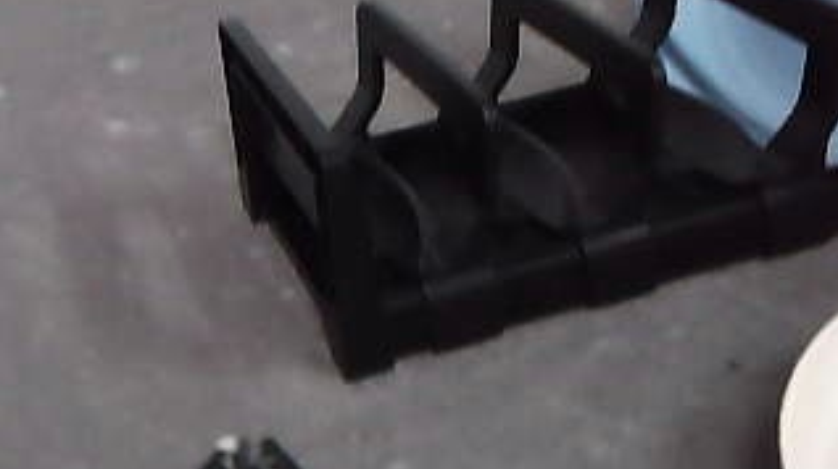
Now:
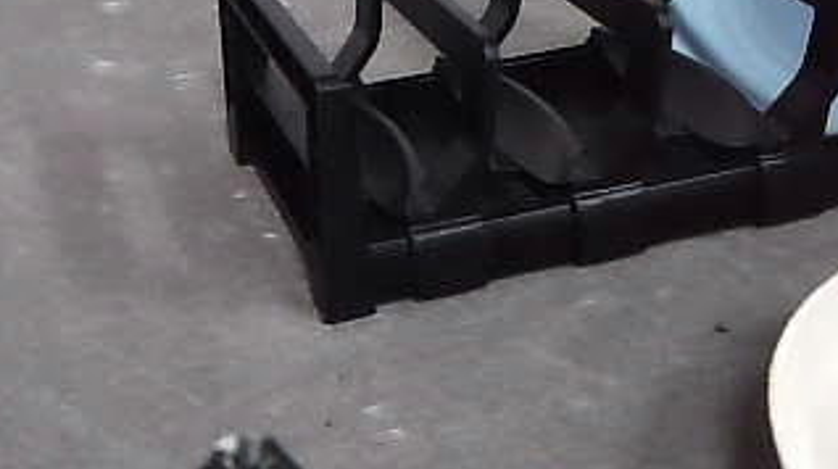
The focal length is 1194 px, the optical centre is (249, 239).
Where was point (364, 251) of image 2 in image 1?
[380, 308]
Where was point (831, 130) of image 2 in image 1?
[832, 160]
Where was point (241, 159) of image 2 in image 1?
[255, 217]
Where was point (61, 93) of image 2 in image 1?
[77, 158]
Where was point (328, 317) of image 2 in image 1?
[348, 375]
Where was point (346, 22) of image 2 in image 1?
[351, 72]
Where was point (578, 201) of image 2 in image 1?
[585, 245]
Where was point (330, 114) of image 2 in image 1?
[336, 178]
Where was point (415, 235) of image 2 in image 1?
[428, 289]
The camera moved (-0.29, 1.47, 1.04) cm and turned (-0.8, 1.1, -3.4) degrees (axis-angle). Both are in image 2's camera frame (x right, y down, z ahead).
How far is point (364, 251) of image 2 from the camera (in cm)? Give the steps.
Same point in image 1: (380, 308)
Lens distortion: small
Without the rotation = (380, 308) rotated by (0.8, -1.1, 3.4) degrees = (353, 298)
Parallax in y = 298 − 251 = 47 px
Pixels from centre = 298 − 239 = 59 px
Depth = (focal length × move down − pixels from centre × move ahead) / parallax = (1194 × 1.47 − 59 × 1.04) / 47 = (1755.18 − 61.36) / 47 = 1693.82 / 47 = 36.0 cm
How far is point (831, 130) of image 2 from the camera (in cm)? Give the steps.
Same point in image 1: (832, 160)
Lens distortion: small
Without the rotation = (832, 160) rotated by (0.8, -1.1, 3.4) degrees = (808, 178)
Parallax in y = 178 − 130 = 48 px
Pixels from centre = 178 − 239 = -61 px
Depth = (focal length × move down − pixels from centre × move ahead) / parallax = (1194 × 1.47 − (-61) × 1.04) / 48 = (1755.18 − (-63.44)) / 48 = 1818.62 / 48 = 37.9 cm
